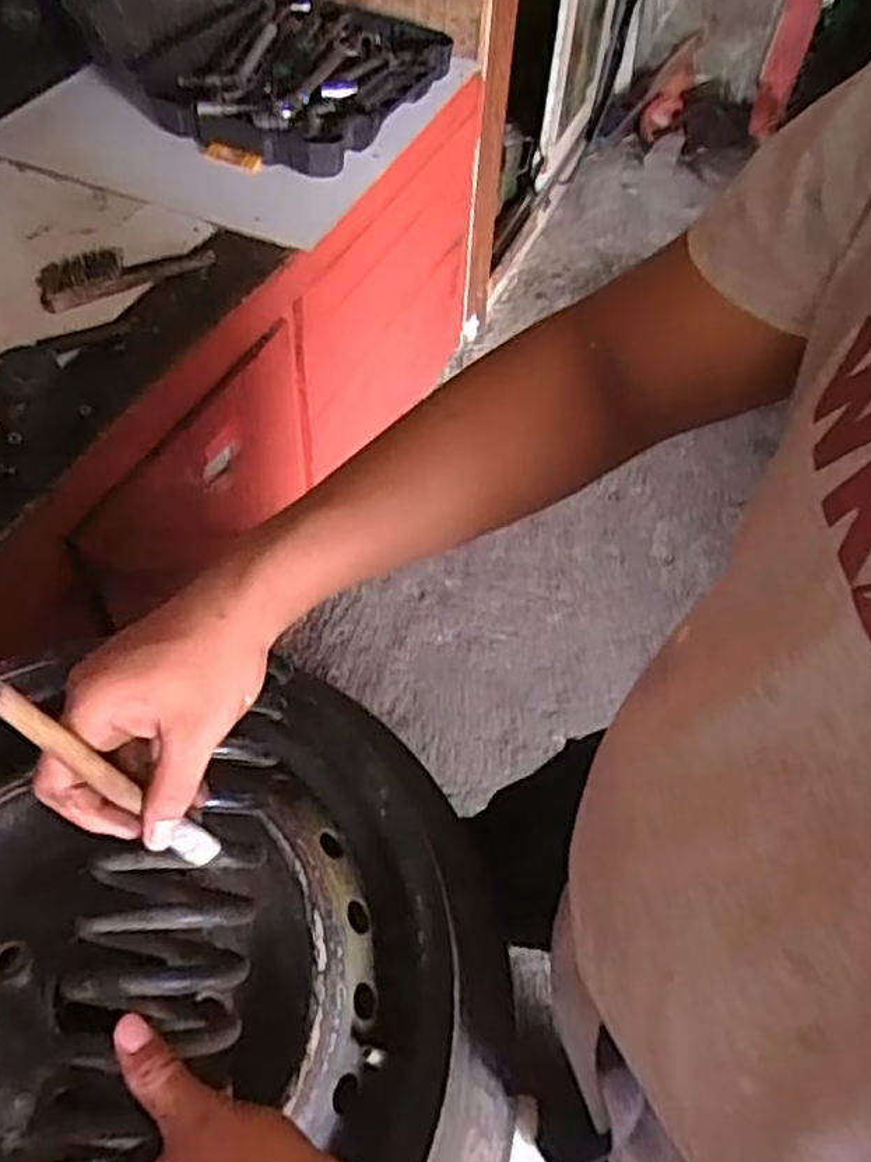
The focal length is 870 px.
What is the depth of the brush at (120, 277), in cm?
105.0
